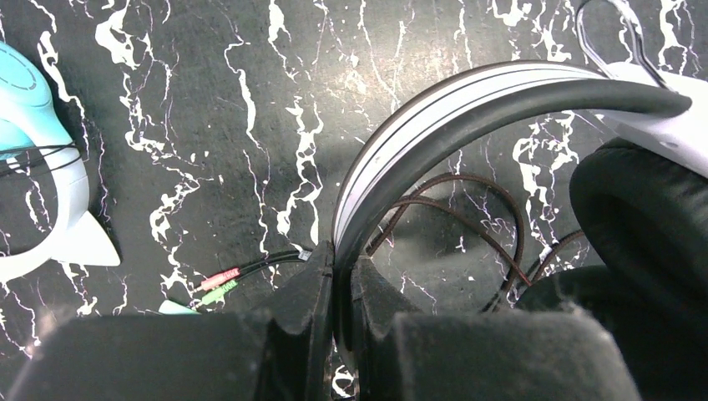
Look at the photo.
The distance from the camera to the surface at (72, 144) is two hundred sixty-nine millimetres.
Measured from the camera, the surface at (38, 317) is three hundred twenty millimetres away.
From the viewpoint of this photo, the surface at (82, 306) is three hundred twenty millimetres away.
Looking at the surface at (485, 306) and the surface at (362, 224), the camera sits closer to the surface at (362, 224).
The estimated distance from the surface at (72, 144) to the surface at (38, 317) is one hundred seventy millimetres.
The distance from the camera to the surface at (258, 172) is three hundred five millimetres.
The camera sees the surface at (288, 187) at a depth of three hundred nine millimetres.
